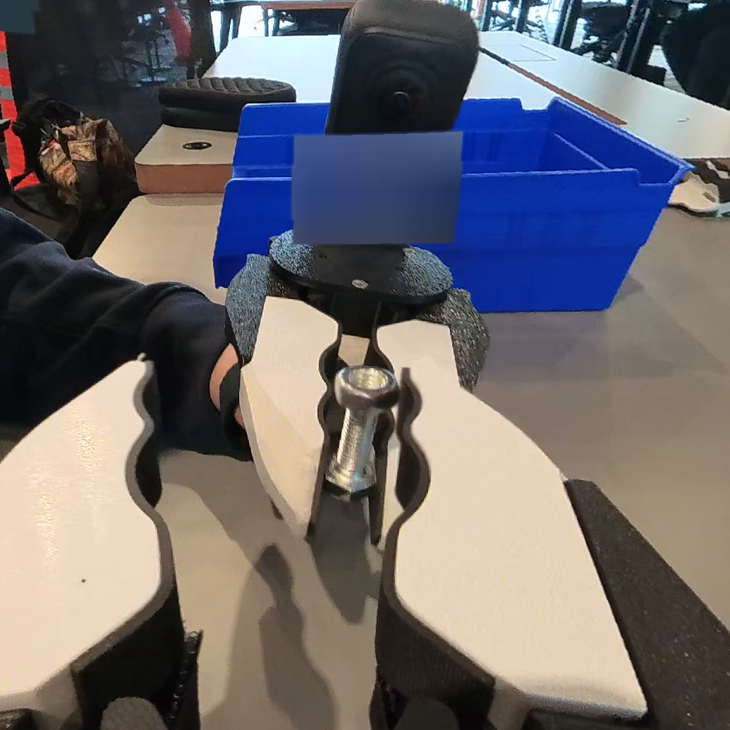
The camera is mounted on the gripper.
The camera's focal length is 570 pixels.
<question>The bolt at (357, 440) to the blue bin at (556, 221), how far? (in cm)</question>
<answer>30.2 cm</answer>
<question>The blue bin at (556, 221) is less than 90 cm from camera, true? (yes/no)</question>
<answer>yes</answer>
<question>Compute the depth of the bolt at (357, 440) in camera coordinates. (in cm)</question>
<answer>13.7 cm</answer>
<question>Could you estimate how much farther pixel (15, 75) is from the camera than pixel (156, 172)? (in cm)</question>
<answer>60.6 cm</answer>
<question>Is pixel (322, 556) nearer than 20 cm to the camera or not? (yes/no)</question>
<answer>no</answer>
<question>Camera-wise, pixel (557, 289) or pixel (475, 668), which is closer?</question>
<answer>pixel (475, 668)</answer>
